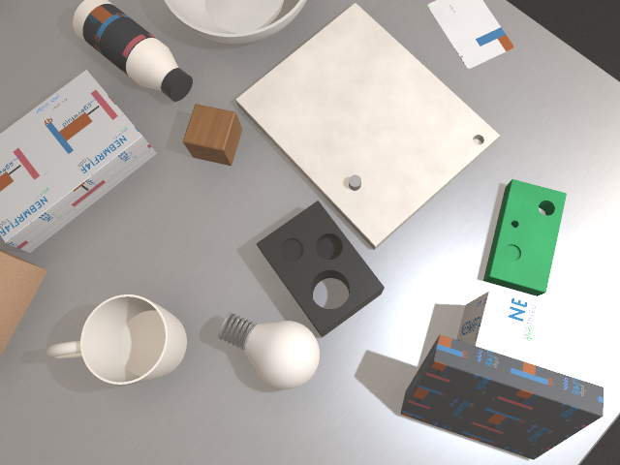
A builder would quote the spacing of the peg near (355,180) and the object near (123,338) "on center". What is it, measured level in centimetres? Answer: 23.7
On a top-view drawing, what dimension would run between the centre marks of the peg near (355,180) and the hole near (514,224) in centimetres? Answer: 14.8
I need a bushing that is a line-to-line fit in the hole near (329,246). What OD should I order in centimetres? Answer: 2.4
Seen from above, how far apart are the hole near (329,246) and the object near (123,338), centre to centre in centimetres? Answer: 18.1
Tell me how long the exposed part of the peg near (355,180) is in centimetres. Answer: 1.1
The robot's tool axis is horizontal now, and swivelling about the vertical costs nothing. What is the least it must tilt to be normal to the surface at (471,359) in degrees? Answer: 68
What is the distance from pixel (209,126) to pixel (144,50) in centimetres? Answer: 10.1
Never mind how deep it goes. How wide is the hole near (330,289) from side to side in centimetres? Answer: 3.4
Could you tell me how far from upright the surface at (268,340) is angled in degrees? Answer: 58
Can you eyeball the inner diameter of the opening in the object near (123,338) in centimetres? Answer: 6.7
